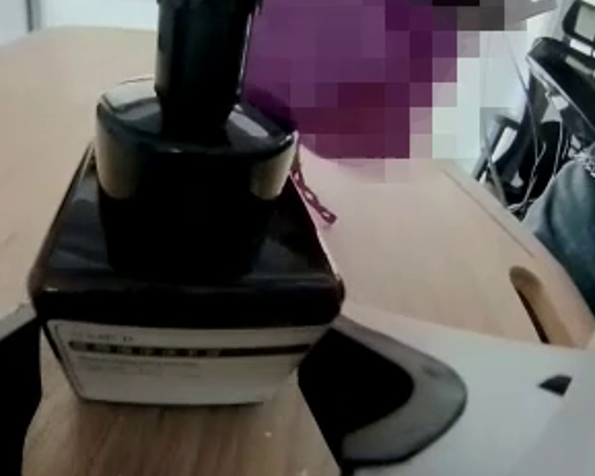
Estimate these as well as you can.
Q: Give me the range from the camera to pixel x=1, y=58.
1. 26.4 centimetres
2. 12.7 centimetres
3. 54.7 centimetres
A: 1. 26.4 centimetres
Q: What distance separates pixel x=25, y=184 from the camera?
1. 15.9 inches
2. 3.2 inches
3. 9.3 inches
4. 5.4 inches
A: 4. 5.4 inches
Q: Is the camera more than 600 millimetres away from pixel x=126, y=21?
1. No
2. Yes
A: 2. Yes
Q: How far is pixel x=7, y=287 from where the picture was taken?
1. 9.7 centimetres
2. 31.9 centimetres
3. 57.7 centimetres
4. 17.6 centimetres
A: 1. 9.7 centimetres
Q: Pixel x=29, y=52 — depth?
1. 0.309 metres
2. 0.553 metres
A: 1. 0.309 metres
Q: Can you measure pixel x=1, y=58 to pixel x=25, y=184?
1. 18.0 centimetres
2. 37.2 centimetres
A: 2. 37.2 centimetres
